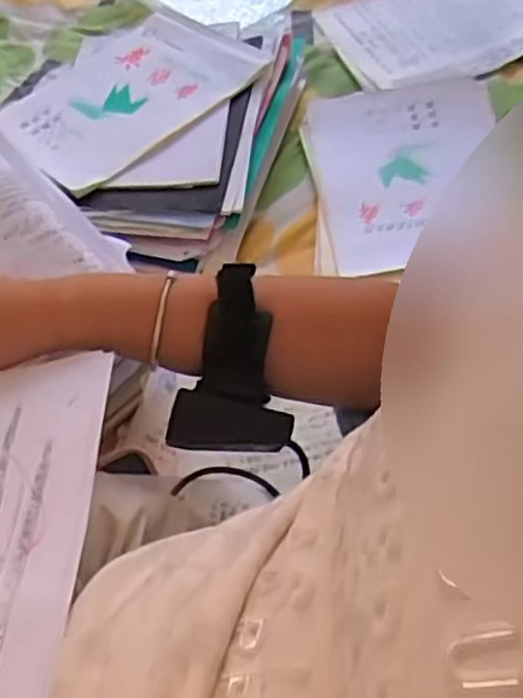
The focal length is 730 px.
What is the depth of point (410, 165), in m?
0.70
